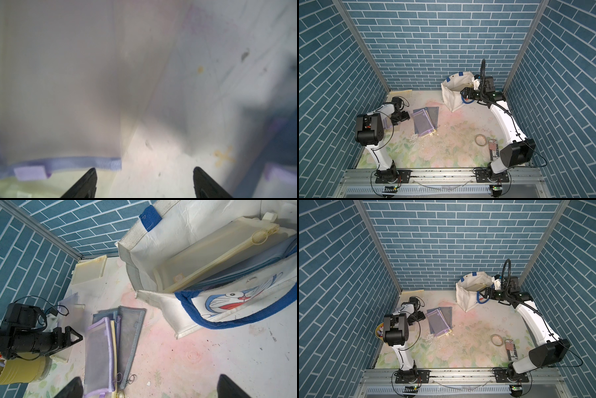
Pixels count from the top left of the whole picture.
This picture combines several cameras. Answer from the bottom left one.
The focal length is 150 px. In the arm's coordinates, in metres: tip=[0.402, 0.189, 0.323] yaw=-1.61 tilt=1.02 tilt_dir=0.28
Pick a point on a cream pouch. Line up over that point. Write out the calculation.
Cream pouch: at (218, 252)
Spot straight below the gripper: (208, 380)
Offset right in the picture ≈ 0.075 m
Offset up in the picture ≈ 0.215 m
Picture right, in the arm's axes = (cos(yaw), sin(yaw)) = (cos(-1.61), sin(-1.61)) = (-0.039, -0.999)
Picture up, in the arm's axes = (-sin(yaw), cos(yaw)) = (0.999, -0.039)
Move = offset right × picture right + offset up × picture up = 0.075 × (-0.039, -0.999) + 0.215 × (0.999, -0.039) = (0.212, -0.083) m
New position = tip + move = (0.402, 0.189) + (0.212, -0.083) = (0.614, 0.106) m
Distance to move = √(0.212² + (-0.083)²) = 0.228 m
Lined up before the move (within 0.02 m)? 0.228 ≥ 0.02, so no
